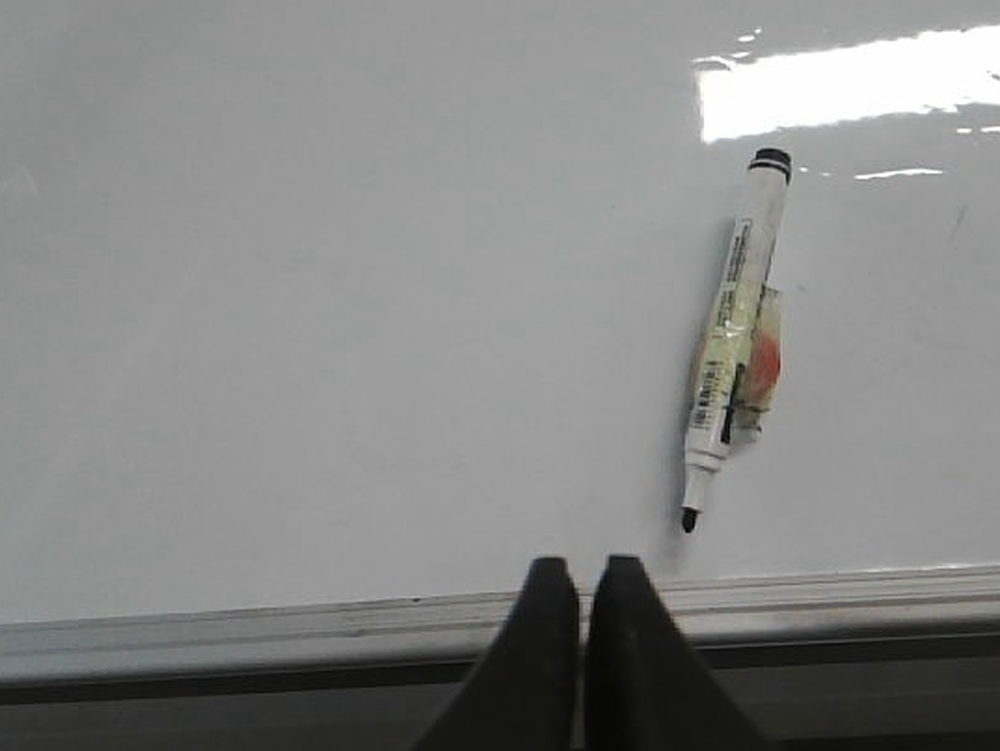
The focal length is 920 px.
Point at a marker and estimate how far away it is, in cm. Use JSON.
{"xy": [727, 351], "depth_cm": 31.1}
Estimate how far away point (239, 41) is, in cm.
38.6
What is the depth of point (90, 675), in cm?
30.5
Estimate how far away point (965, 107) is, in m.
0.358
